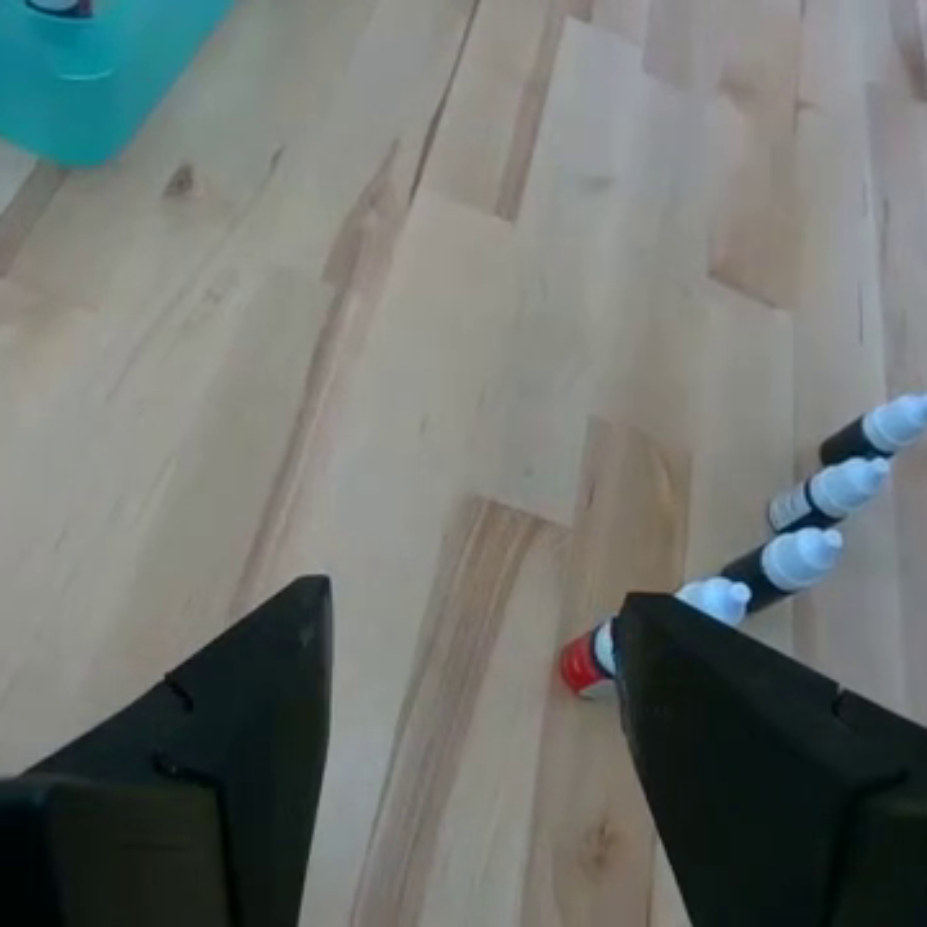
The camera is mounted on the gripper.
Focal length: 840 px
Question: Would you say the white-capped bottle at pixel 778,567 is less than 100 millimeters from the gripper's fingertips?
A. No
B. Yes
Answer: A. No

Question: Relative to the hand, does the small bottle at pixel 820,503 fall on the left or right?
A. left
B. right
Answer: B. right

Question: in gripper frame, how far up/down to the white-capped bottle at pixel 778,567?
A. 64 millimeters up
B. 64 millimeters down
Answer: B. 64 millimeters down

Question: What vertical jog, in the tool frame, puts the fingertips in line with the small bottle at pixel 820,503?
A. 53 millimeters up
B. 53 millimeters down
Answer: B. 53 millimeters down

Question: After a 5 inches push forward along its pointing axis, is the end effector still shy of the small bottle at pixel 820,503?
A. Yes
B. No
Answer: A. Yes

